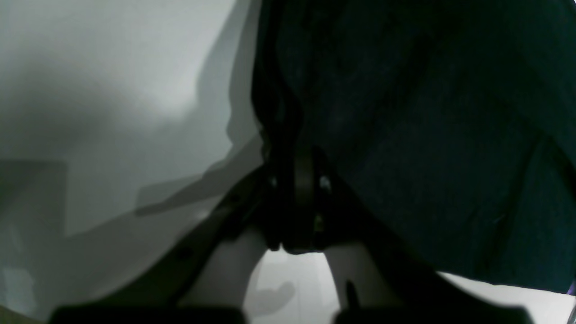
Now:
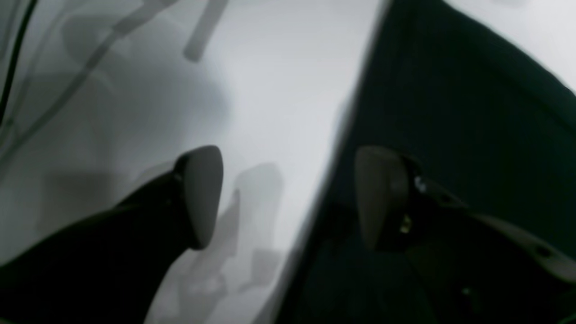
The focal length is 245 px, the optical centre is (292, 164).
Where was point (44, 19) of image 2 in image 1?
out of view
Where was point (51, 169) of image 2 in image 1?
out of view
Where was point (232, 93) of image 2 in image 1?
out of view
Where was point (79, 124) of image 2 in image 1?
out of view
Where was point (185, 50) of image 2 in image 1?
out of view
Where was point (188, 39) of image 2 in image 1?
out of view
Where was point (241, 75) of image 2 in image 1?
out of view
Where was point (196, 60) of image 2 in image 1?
out of view
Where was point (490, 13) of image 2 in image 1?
out of view
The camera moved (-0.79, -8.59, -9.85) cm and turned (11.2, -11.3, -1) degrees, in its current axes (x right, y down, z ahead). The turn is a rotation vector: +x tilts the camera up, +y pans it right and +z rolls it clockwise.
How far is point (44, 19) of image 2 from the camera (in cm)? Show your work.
In image 1: out of view, so can't triangulate
Depth by eye ≈ 16.1 cm
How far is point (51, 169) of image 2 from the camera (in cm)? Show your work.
In image 1: out of view, so can't triangulate
Depth by eye ≈ 16.4 cm
